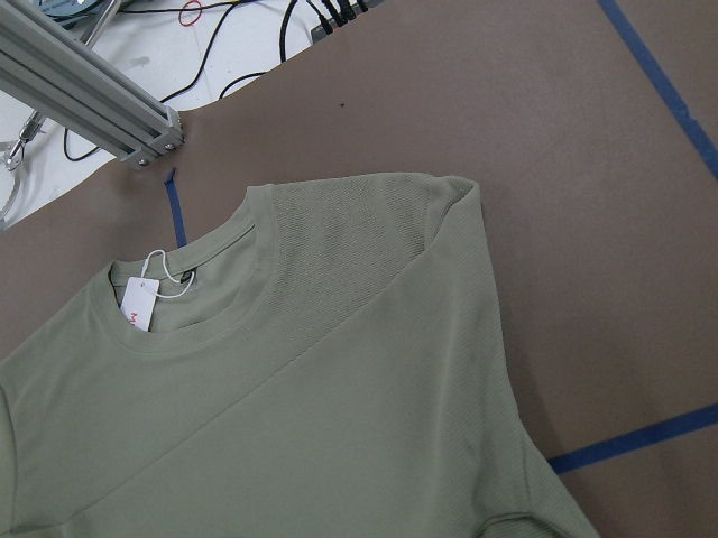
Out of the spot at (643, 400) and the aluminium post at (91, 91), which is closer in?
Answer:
The spot at (643, 400)
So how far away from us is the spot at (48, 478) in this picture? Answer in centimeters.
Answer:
46.2 cm
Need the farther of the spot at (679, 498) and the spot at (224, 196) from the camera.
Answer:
The spot at (224, 196)
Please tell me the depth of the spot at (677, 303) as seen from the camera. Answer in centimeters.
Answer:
31.8 cm
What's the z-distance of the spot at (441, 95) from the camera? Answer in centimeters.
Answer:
41.9 cm
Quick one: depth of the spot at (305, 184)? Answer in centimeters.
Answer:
44.4 cm
